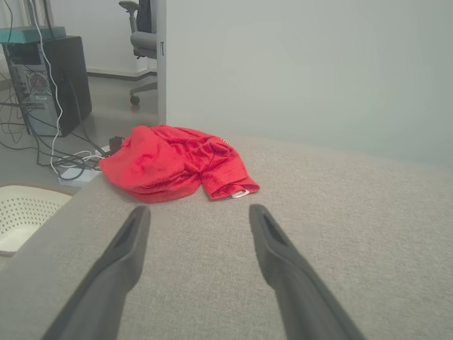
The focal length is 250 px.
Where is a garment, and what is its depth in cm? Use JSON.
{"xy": [176, 162], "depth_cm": 30.4}
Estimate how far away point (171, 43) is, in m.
0.683
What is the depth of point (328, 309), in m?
0.061
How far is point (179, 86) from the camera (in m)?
0.737
